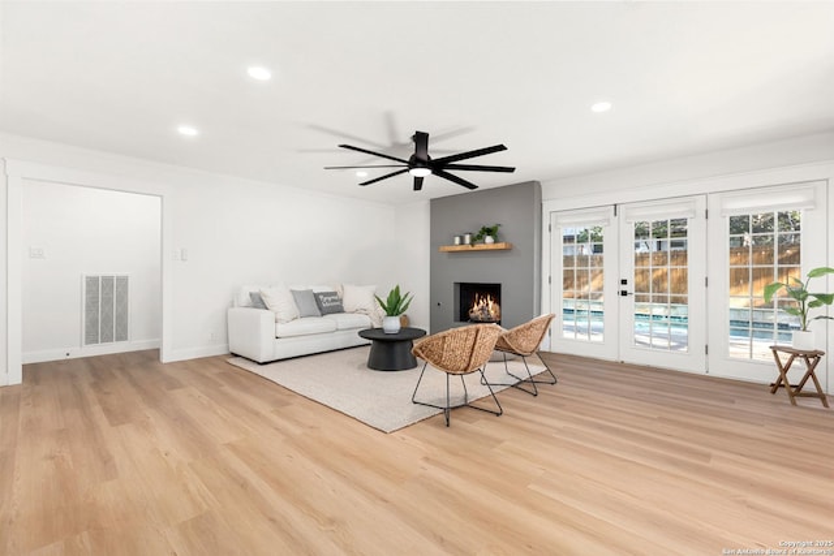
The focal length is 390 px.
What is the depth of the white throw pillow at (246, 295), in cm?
525.4
